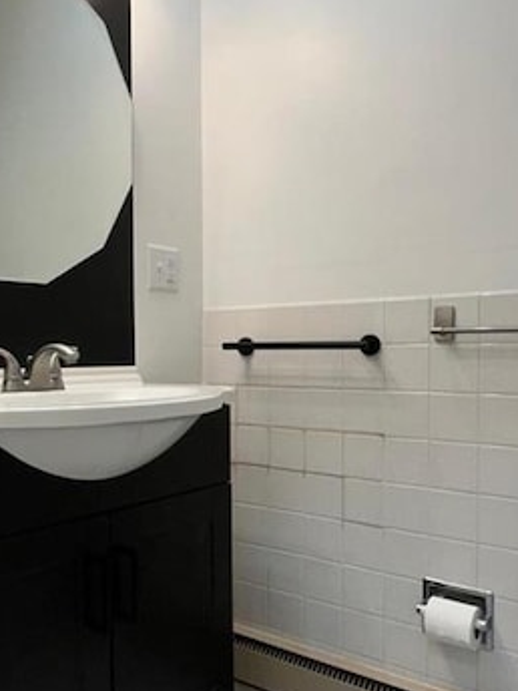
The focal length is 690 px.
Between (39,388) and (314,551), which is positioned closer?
(39,388)

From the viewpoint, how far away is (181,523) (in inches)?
54.6

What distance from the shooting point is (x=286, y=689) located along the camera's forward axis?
5.76 feet

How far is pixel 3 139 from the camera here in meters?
1.52

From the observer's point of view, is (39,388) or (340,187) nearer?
(39,388)

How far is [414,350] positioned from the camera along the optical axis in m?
1.64

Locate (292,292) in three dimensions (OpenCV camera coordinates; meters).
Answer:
(0.08, -0.14, 1.84)

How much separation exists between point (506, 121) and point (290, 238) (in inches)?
22.3

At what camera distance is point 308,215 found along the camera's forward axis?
71.2 inches

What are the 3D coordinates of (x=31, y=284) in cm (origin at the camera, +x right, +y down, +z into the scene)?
(-53, -14, 154)

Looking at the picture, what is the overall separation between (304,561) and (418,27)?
1.31 metres

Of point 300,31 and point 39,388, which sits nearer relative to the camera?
point 39,388

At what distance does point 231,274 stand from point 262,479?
58cm

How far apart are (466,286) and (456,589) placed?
2.20ft

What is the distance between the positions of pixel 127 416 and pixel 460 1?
1.17 metres

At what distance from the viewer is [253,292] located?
75.5 inches

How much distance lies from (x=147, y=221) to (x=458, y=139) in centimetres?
79

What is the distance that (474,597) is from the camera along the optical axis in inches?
60.5

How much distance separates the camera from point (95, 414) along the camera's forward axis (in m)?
1.10

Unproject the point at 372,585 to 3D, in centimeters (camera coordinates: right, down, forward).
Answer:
(26, 58, 168)

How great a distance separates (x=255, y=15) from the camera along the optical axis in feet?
6.22
